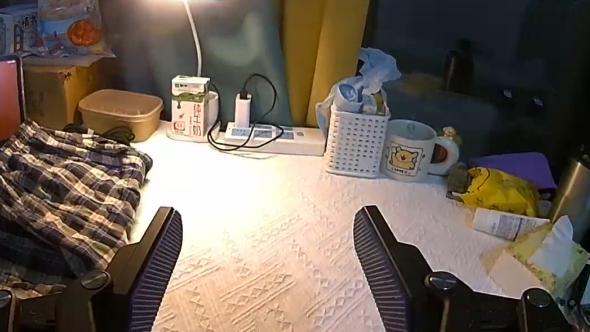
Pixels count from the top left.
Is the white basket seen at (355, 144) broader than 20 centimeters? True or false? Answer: false
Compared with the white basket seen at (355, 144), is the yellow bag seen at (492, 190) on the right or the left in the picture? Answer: right
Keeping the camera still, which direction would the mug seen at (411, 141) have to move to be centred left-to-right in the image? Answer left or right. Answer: left
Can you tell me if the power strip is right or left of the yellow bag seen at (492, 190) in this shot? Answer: left
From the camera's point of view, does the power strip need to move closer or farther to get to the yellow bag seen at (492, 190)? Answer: closer
